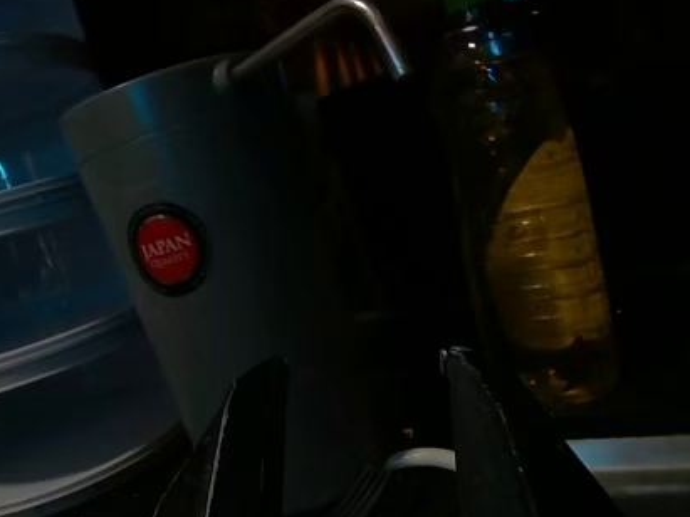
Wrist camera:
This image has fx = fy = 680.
distance camera the surface at (558, 378)
(Unit: cm) Digits only. 41.3
distance camera the surface at (553, 301)
(Unit: cm) Digits only. 41.0
distance camera the surface at (145, 217)
(Unit: cm) Digits only. 32.4
distance camera the surface at (465, 143)
(Unit: cm) Digits only. 40.9
distance camera the surface at (313, 427)
(Unit: cm) Digits only. 34.3
distance camera the surface at (252, 281)
(Unit: cm) Digits only. 32.6
